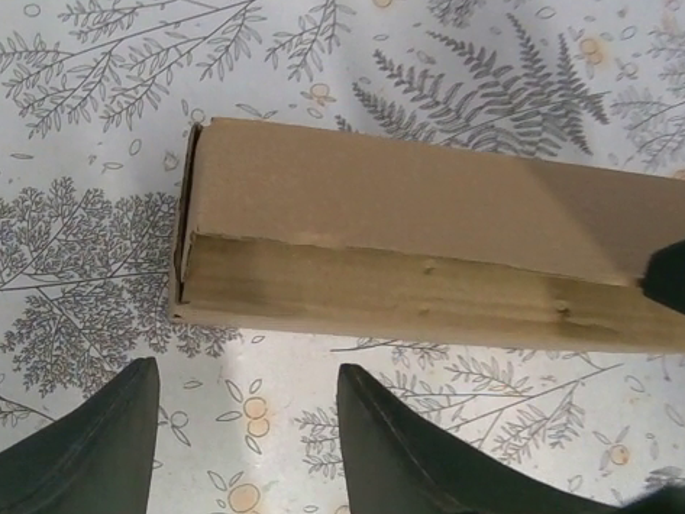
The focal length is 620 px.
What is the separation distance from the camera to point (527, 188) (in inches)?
7.33

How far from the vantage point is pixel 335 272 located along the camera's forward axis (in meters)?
0.164

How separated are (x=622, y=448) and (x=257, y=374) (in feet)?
0.566

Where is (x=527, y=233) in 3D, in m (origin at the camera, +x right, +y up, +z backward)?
(0.047, 0.006, -0.169)

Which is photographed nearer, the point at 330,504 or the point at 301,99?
the point at 330,504

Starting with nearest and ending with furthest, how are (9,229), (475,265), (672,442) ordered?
(475,265)
(9,229)
(672,442)

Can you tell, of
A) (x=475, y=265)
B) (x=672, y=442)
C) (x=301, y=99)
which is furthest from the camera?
(x=672, y=442)

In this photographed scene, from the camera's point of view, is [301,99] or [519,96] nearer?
[301,99]

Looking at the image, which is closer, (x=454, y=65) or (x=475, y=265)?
(x=475, y=265)

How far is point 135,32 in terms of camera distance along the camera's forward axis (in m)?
0.265

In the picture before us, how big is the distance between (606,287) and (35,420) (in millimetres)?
205

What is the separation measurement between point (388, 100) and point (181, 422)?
0.556 feet

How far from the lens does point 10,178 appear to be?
9.45 inches

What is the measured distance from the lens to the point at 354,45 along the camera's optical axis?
0.293m

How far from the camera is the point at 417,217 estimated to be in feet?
0.530

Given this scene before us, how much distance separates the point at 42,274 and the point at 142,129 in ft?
0.242

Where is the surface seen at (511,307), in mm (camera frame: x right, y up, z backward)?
(45, -14, -176)

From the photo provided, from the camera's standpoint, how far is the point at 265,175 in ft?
0.528

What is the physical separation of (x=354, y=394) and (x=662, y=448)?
235mm

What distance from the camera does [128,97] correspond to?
0.851 feet

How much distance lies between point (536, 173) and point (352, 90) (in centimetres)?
12.0

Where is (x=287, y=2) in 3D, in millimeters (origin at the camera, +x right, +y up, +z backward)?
(-26, 115, -287)

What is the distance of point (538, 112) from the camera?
0.314 m
